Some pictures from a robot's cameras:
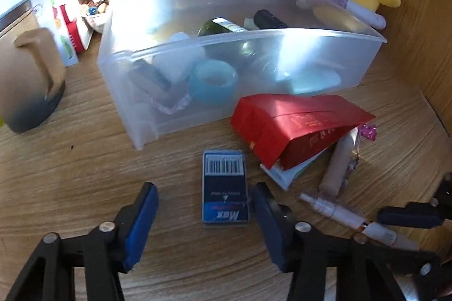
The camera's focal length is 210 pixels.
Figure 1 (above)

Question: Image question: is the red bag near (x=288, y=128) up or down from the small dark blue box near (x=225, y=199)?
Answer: Up

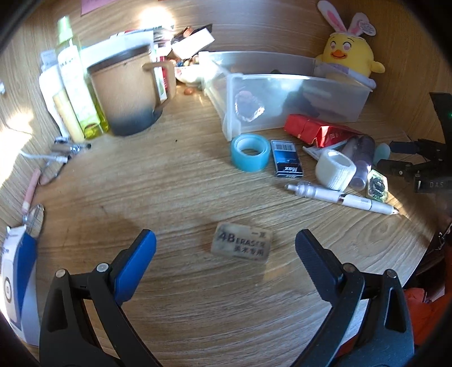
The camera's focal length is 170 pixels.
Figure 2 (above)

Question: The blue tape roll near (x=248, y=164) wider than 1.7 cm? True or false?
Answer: True

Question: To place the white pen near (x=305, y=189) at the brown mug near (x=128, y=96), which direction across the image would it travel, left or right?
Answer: Left

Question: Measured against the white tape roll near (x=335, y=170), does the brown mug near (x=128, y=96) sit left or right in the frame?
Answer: Left

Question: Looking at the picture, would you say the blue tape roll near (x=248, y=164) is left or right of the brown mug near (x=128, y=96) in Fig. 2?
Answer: Right

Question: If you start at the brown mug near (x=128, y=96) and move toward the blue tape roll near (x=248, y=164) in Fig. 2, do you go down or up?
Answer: Down

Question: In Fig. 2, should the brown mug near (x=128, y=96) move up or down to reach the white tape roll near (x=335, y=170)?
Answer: Down

